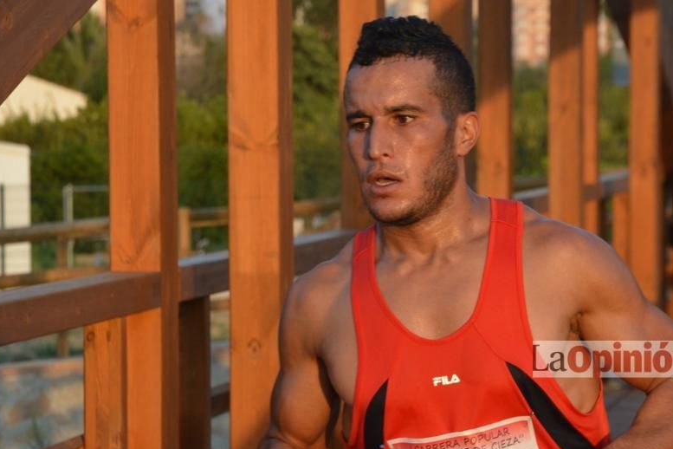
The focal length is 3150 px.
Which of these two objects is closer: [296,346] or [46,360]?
[296,346]

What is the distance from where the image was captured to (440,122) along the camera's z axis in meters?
4.81

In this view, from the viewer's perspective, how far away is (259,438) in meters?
7.39

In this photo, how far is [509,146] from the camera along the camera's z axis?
11149mm

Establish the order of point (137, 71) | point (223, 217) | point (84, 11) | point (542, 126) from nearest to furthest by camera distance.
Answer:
point (84, 11), point (137, 71), point (223, 217), point (542, 126)

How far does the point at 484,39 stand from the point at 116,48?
15.2 feet

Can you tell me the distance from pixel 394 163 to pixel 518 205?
328 mm

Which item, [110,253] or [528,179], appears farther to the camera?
[528,179]

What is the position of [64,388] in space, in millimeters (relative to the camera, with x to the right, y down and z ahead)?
(-1481, 894, 17194)

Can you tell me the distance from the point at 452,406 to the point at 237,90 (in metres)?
2.81

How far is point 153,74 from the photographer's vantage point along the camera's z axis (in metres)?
6.71

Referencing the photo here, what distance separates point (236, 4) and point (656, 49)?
7926 millimetres

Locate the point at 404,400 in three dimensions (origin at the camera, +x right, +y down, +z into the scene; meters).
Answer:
(0.10, 0.26, 4.65)

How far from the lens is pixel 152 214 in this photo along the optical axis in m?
6.81

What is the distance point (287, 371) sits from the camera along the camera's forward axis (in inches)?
206

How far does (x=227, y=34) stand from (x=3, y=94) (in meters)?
3.49

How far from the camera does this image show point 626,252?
58.8 feet

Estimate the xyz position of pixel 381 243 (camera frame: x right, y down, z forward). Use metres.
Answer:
(0.07, 0.03, 5.11)

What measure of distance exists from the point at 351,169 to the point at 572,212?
10.8ft

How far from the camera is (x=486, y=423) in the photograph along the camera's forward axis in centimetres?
464

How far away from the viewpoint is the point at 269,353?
24.3 feet

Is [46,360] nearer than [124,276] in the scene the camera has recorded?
No

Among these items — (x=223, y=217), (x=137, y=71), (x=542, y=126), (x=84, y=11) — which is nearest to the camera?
(x=84, y=11)
